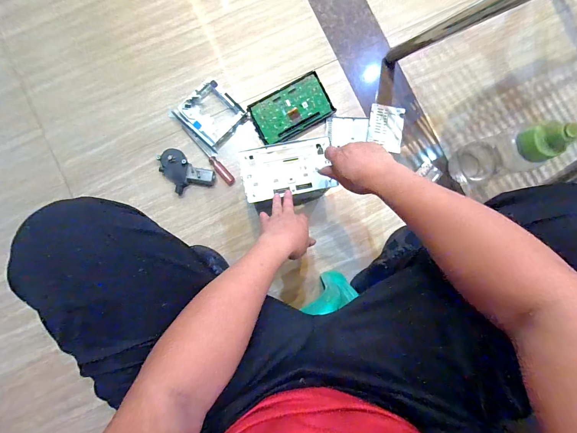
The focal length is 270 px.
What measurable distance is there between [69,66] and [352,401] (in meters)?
1.03

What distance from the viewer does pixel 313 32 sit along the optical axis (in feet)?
2.53

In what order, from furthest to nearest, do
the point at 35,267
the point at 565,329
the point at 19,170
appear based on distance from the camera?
1. the point at 19,170
2. the point at 35,267
3. the point at 565,329

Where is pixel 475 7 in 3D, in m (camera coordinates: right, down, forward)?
(0.355, -0.397, 0.515)

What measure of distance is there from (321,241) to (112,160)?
0.61 m

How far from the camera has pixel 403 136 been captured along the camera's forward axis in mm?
755

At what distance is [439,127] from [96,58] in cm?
98.5

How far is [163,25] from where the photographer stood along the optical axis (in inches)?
30.49

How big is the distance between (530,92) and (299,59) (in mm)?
673

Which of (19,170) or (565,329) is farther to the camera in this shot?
(19,170)

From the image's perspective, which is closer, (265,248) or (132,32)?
(265,248)

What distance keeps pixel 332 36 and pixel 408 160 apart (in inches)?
16.12

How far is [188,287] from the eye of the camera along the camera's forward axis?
1.244ft

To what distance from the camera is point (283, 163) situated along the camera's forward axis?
0.58 m

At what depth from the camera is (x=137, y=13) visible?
779mm

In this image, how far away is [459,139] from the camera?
759mm

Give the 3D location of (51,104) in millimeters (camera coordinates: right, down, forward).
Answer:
(-638, -302, 731)

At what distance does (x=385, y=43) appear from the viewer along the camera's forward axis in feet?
2.52

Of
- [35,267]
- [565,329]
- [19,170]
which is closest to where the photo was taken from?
[565,329]

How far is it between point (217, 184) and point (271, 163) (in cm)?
21.6

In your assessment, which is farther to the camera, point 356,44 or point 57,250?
point 356,44

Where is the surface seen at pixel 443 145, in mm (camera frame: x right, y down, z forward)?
(434, -200, 760)

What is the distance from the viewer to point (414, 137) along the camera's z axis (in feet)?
2.49
